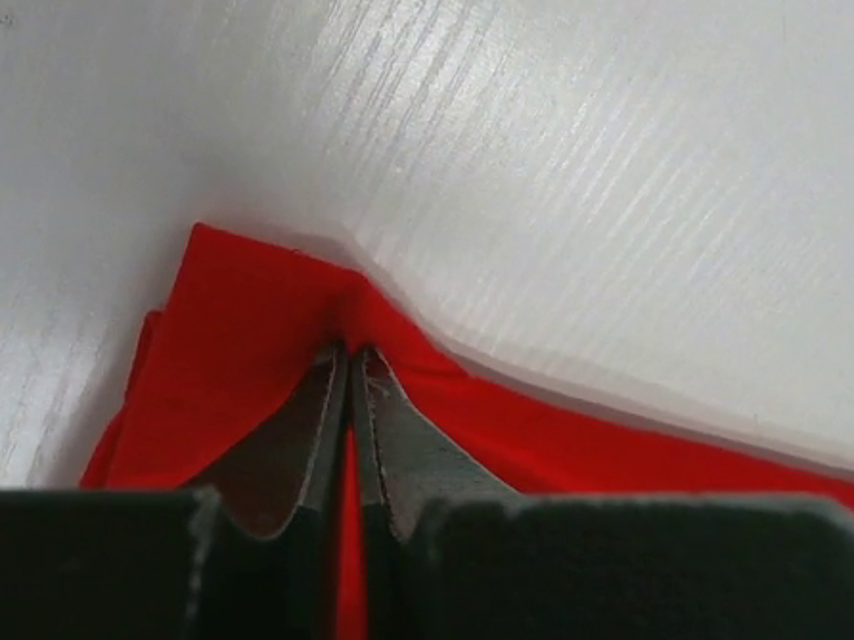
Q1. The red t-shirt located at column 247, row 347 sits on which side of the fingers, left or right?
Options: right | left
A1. left

